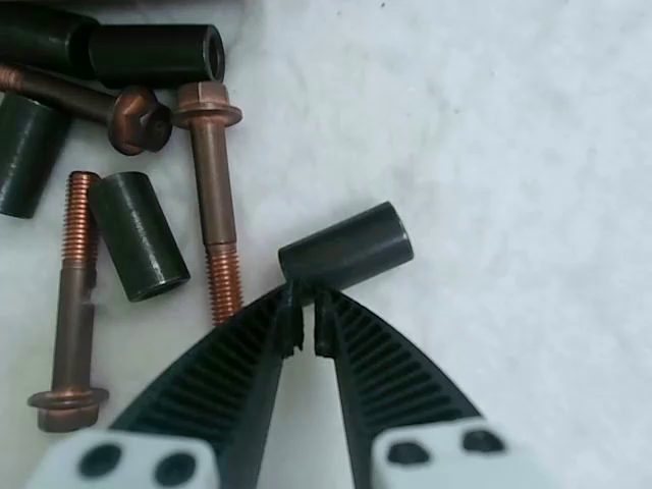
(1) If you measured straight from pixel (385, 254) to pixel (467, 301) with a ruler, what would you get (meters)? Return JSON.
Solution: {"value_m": 0.029}
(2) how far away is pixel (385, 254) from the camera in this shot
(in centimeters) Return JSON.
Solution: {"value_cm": 11.8}
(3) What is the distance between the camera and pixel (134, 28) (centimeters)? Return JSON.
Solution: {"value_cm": 12.9}
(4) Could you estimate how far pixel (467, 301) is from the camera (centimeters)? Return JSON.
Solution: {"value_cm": 12.8}
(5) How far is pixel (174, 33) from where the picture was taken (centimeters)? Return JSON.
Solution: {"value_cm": 12.7}
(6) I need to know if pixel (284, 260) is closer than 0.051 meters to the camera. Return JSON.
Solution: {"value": false}
